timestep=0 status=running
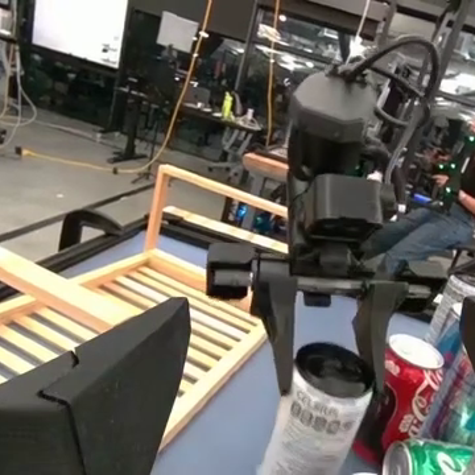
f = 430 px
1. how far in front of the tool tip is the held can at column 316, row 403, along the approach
4.6 inches.
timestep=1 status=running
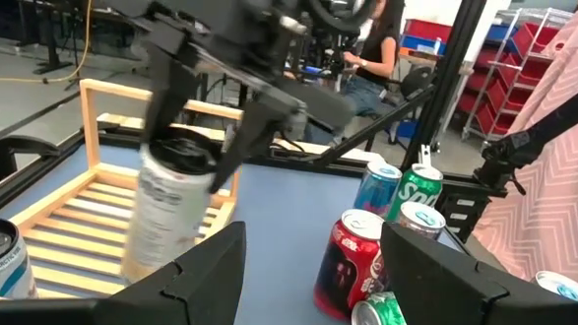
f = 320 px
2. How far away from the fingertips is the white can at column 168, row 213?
6.0 inches.
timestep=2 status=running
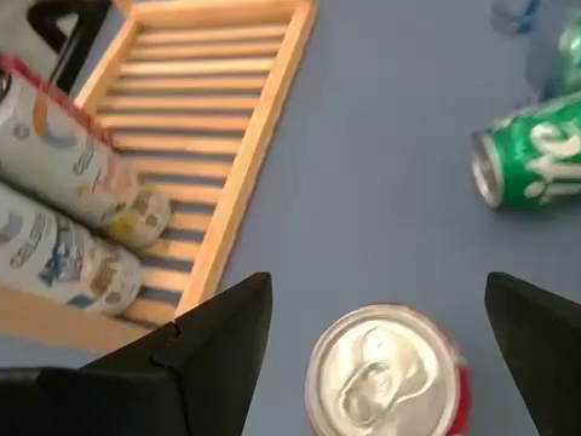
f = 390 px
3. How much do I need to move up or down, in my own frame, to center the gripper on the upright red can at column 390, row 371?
Down by 1.8 inches.
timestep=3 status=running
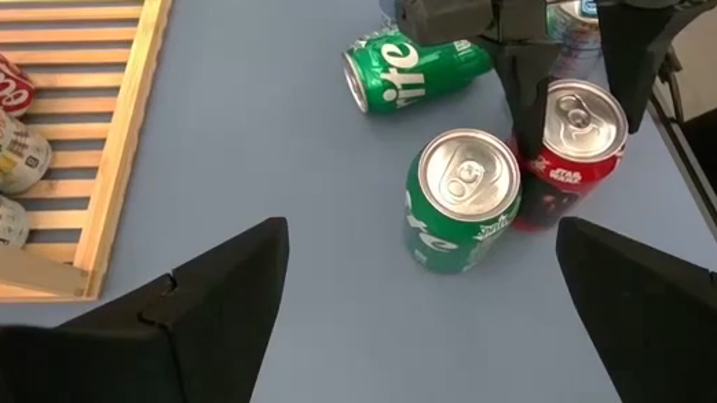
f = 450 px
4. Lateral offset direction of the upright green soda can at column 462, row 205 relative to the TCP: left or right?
Right.
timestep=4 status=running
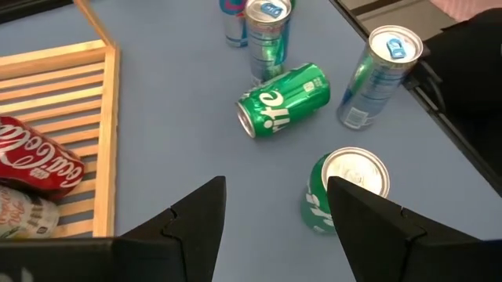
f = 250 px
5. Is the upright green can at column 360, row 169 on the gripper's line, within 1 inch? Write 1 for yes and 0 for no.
0
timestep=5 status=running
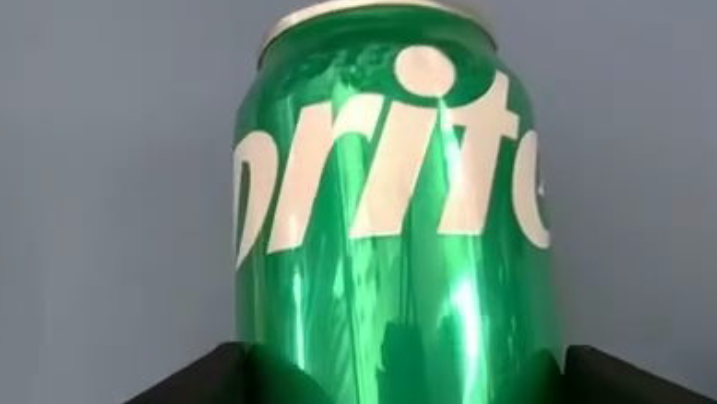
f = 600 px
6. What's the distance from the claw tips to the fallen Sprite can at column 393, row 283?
1.0 inches.
